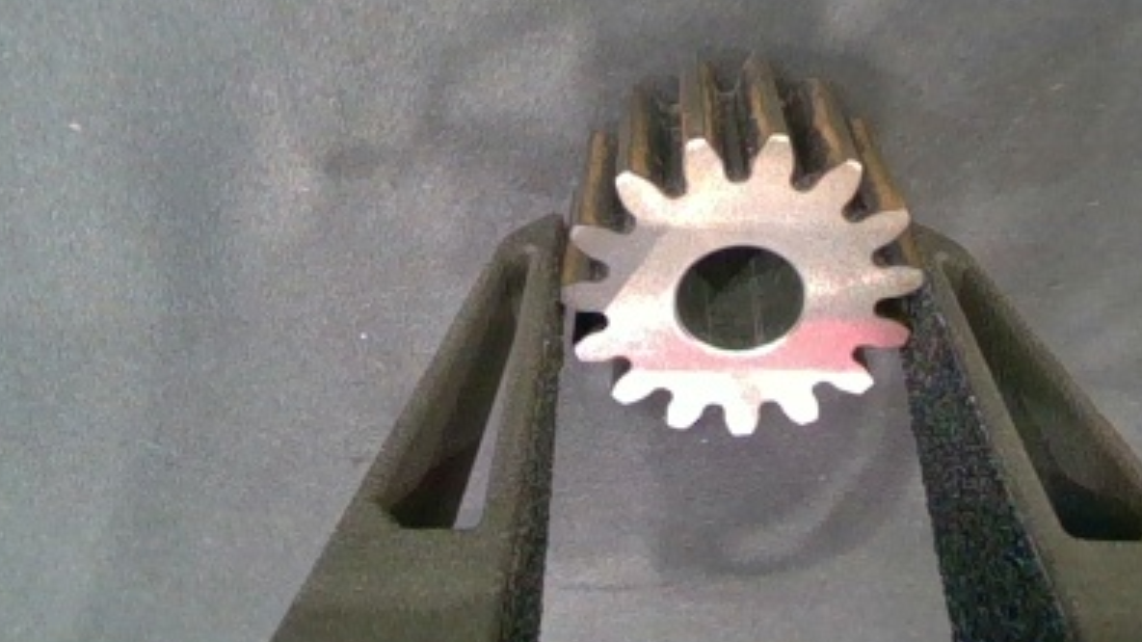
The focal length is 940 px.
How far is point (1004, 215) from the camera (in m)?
0.14
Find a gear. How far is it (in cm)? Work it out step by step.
Location: (741, 212)
Edges: (564, 283), (907, 211)
Span in the image = √((907 − 564)² + (283 − 211)²) = 350 px
Actual span ≈ 4.0 cm
Distance from the camera = focal length × actual span ÷ span in the image = 940 × 4.0 ÷ 350 = 10.7 cm
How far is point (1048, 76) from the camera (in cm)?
12.4
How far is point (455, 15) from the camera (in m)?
0.12
